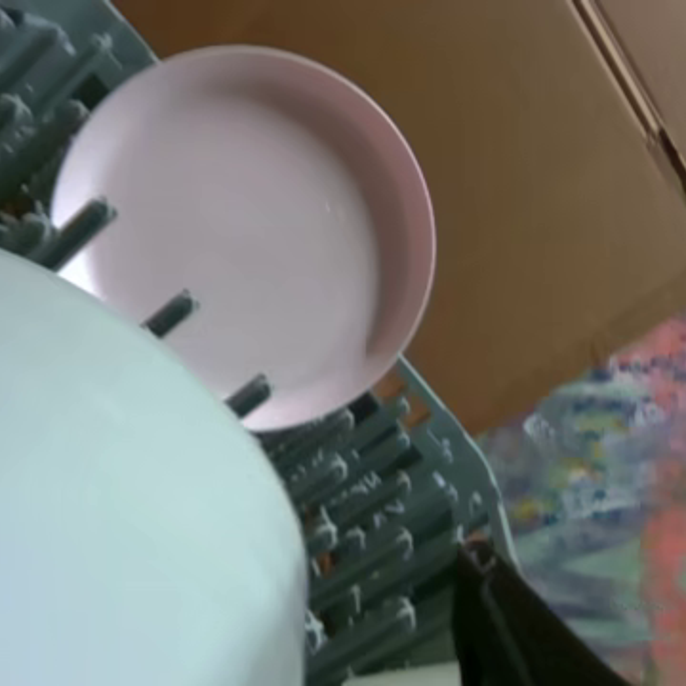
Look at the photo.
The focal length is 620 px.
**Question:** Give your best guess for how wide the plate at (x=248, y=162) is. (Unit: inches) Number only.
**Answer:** 6.7

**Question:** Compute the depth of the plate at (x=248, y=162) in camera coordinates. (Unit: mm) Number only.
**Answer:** 292

